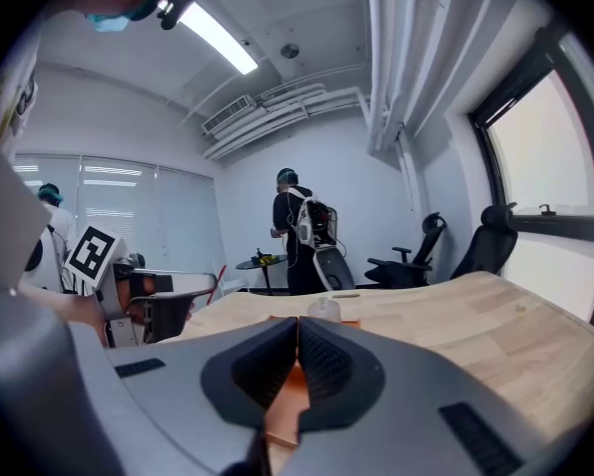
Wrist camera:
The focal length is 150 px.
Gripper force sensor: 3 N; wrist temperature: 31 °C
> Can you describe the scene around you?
I'm looking across a light wooden tabletop in a white-walled room, with my dark gripper jaws in the foreground. A person in dark clothes with a backpack-like device stands near a small round table, and another person is partly visible on the left. There are black office chairs and a window on the right, and pipes run along the ceiling.
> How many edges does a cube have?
Twelve edges
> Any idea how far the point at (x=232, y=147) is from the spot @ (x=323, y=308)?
9.2 feet
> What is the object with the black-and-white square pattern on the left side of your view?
A fiducial marker
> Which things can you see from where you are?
I can see a wooden tabletop, gripper jaws, a patterned marker, two people, a small round table, black office chairs, a window, ceiling pipes and a ceiling light.
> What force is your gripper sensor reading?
My gripper force sensor reads 3 N.
